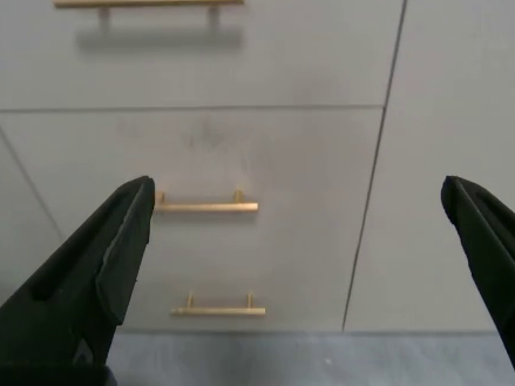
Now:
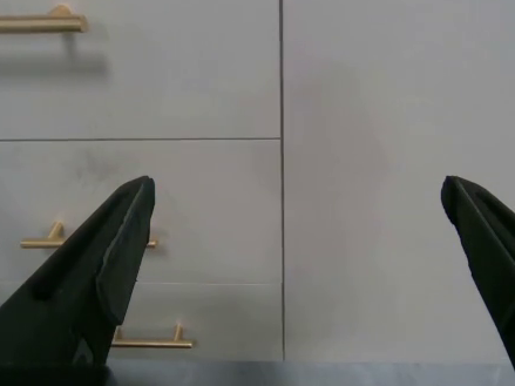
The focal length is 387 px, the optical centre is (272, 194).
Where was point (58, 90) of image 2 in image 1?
[192, 61]
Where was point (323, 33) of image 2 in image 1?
[443, 7]
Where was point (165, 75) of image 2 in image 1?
[294, 47]
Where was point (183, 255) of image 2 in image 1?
[268, 223]
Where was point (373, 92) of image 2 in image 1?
[476, 62]
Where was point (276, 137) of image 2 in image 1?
[380, 106]
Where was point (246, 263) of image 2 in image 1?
[325, 231]
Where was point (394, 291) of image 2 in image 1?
[456, 260]
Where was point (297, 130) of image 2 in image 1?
[400, 99]
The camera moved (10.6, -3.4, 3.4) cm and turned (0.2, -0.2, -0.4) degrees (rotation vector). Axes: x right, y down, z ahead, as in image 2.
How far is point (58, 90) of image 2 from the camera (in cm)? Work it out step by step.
Same point in image 1: (192, 61)
Lens distortion: small
Corrected for the turn = (192, 61) rotated by (-0.2, 0.2, 0.4) degrees = (194, 62)
Disparity in x = 194 - 58 = 136 px
Pixels from centre = 194 - 272 = -78 px
Depth = (focal length * move right - pixels from centre * move ahead) / disparity = (387 * 10.6 - (-78) * 3.4) / 136 = (4102.2 - (-265.2)) / 136 = 4367.4 / 136 = 32.1 cm
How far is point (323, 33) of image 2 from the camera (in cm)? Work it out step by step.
Same point in image 1: (443, 7)
Lens distortion: small
Corrected for the turn = (443, 7) rotated by (-0.2, 0.2, 0.4) degrees = (446, 10)
Disparity in x = 446 - 323 = 123 px
Pixels from centre = 446 - 272 = 174 px
Depth = (focal length * move right - pixels from centre * move ahead) / disparity = (387 * 10.6 - 174 * 3.4) / 123 = (4102.2 - 591.6) / 123 = 3510.6 / 123 = 28.5 cm
